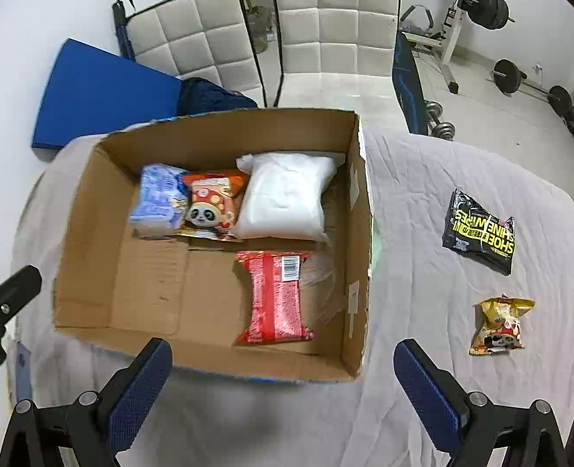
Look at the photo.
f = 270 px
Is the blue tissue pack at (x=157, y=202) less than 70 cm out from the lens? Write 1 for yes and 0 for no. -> 1
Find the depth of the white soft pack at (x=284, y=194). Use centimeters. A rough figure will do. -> That's 28 cm.
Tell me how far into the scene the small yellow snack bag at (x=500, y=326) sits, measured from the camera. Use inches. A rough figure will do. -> The small yellow snack bag at (x=500, y=326) sits about 9 in away.
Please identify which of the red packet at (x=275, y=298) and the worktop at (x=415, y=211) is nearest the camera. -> The red packet.
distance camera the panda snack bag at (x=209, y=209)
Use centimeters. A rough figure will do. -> It's roughly 30 cm from the lens.
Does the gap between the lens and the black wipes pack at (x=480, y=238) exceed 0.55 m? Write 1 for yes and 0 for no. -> 0
